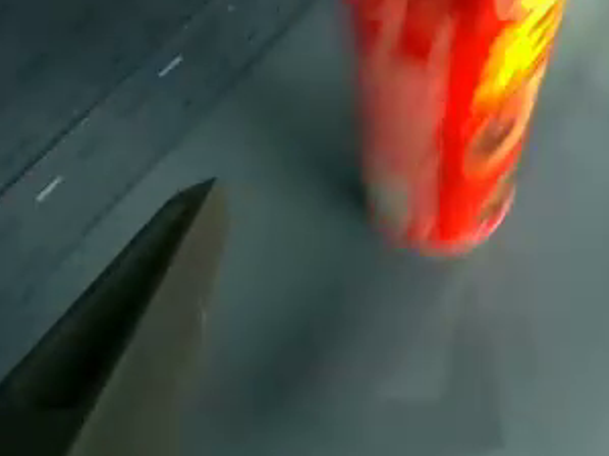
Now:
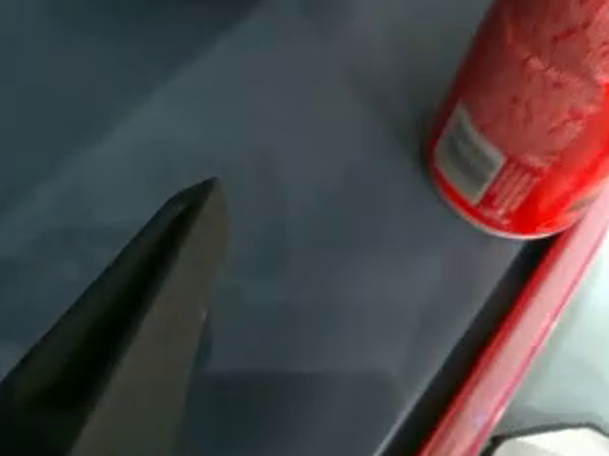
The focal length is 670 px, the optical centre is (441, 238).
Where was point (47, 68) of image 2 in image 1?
[300, 376]
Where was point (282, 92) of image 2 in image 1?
[489, 364]
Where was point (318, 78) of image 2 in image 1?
[517, 343]
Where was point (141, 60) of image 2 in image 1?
[370, 354]
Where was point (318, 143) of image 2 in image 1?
[530, 410]
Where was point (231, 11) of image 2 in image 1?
[433, 291]
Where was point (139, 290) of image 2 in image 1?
on the gripper
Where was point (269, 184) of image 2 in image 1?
out of view
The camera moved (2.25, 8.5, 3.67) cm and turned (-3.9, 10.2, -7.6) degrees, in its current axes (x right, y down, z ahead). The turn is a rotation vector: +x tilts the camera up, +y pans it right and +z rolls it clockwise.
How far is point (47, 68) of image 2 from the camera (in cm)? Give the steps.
Match in image 1: (300, 376)
Lens distortion: small
With the camera's turn undone = (300, 376) rotated by (3.9, -10.2, 7.6) degrees = (157, 307)
Shift in y = 307 - 68 = 239 px
Pixels from centre = 307 - 238 = 69 px
Depth = (focal length * move down - pixels from centre * move ahead) / shift = (670 * 8.5 - 69 * 3.67) / 239 = (5695 - 253.23) / 239 = 5441.77 / 239 = 22.8 cm
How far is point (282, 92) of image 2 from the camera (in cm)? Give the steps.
Match in image 1: (489, 364)
Lens distortion: small
With the camera's turn undone = (489, 364) rotated by (3.9, -10.2, 7.6) degrees = (356, 315)
Shift in y = 315 - 92 = 223 px
Pixels from centre = 315 - 238 = 77 px
Depth = (focal length * move down - pixels from centre * move ahead) / shift = (670 * 8.5 - 77 * 3.67) / 223 = (5695 - 282.59) / 223 = 5412.41 / 223 = 24.3 cm
